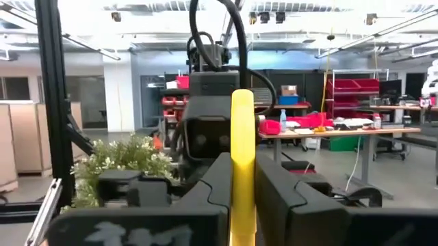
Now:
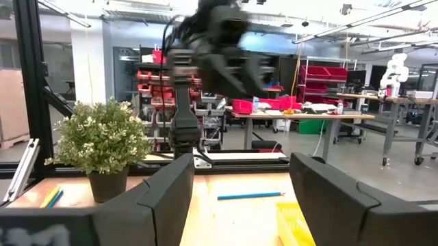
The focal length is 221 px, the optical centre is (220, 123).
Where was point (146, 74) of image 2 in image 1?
[171, 100]
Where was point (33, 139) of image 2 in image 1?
[55, 179]
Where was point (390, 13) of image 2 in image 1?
[422, 18]
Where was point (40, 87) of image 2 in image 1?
[62, 125]
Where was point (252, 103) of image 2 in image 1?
[280, 122]
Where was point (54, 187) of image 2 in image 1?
hidden
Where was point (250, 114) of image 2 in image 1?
[279, 134]
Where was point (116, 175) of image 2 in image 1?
hidden
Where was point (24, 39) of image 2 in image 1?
[49, 80]
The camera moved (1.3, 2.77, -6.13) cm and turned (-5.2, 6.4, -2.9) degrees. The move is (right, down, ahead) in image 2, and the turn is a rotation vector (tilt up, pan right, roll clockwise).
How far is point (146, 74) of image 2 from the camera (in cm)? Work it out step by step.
Same point in image 1: (171, 100)
Lens distortion: small
Without the rotation = (171, 100) rotated by (5.2, -6.4, 2.9) degrees = (145, 75)
Parallax in x = 145 - 146 = -1 px, too small to triangulate
Depth by eye ≈ 239.3 cm
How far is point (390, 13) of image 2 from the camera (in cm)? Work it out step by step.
Same point in image 1: (422, 18)
Lens distortion: small
Without the rotation = (422, 18) rotated by (5.2, -6.4, 2.9) degrees = (393, 13)
Parallax in x = 393 - 390 = 3 px, too small to triangulate
Depth by eye ≈ 441.7 cm
